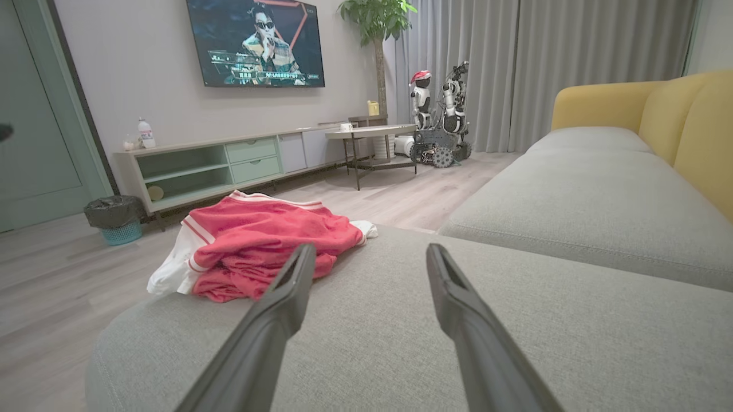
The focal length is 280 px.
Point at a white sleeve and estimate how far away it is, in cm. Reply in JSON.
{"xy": [174, 276], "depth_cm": 38.6}
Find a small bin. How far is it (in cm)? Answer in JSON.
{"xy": [113, 212], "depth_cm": 149.8}
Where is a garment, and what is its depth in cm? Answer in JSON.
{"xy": [240, 236], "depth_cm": 37.1}
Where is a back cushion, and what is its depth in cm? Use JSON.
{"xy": [670, 99], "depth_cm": 127.1}
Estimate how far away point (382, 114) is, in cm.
323.0
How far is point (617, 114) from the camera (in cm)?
204.7
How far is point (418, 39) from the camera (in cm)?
355.7
